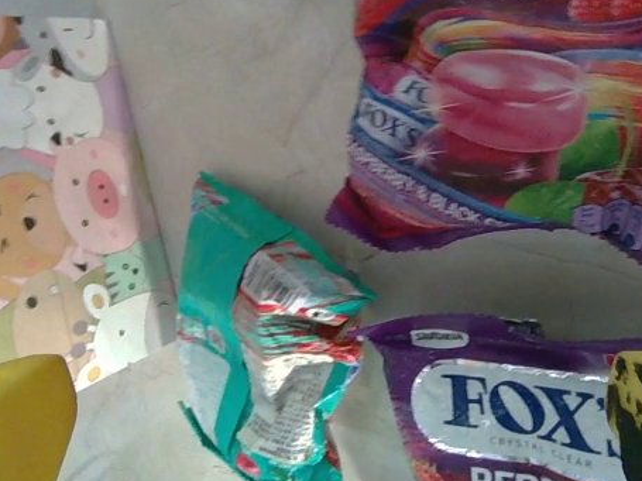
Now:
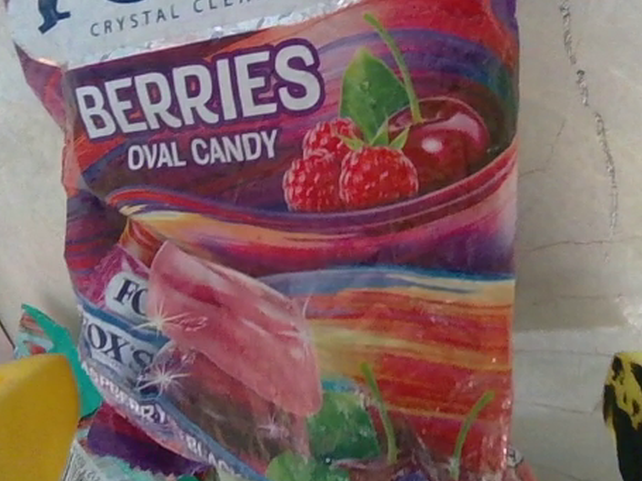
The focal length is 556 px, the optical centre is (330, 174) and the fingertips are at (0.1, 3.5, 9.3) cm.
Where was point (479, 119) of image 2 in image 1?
out of view
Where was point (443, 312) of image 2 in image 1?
out of view
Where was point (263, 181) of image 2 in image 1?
[552, 6]
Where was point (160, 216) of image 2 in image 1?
[473, 23]
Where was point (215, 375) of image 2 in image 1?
[468, 147]
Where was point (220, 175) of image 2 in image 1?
[520, 3]
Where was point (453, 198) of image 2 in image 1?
out of view
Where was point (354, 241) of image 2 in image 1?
[619, 37]
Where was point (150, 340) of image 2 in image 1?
[423, 122]
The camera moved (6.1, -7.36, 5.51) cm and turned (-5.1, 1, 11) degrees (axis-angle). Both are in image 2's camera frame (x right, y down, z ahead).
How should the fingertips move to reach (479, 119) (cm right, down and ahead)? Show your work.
In image 1: out of view, so can't triangulate
Depth by eye ≈ 7.8 cm
Right of the camera = (x - centre x) * depth / focal length = (479 - 330) * 7.8 / 556 = 2.1 cm
Down from the camera = (y - centre y) * depth / focal length = (119 - 174) * 7.8 / 556 = -0.8 cm
From the fingertips = (right, down, depth) - fingertips = (2.1, -0.8, 7.8) - (0.1, 3.5, 9.3) = (2.0, -4.3, -1.5) cm
Is that point where the fingertips would close? no
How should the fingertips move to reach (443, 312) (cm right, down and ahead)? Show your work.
In image 1: out of view, so can't triangulate
Depth by eye ≈ 8.2 cm
Right of the camera = (x - centre x) * depth / focal length = (443 - 330) * 8.2 / 556 = 1.7 cm
Down from the camera = (y - centre y) * depth / focal length = (312 - 174) * 8.2 / 556 = 2.0 cm
From the fingertips = (right, down, depth) - fingertips = (1.7, 2.0, 8.2) - (0.1, 3.5, 9.3) = (1.6, -1.5, -1.1) cm
Is that point where the fingertips would close? maybe
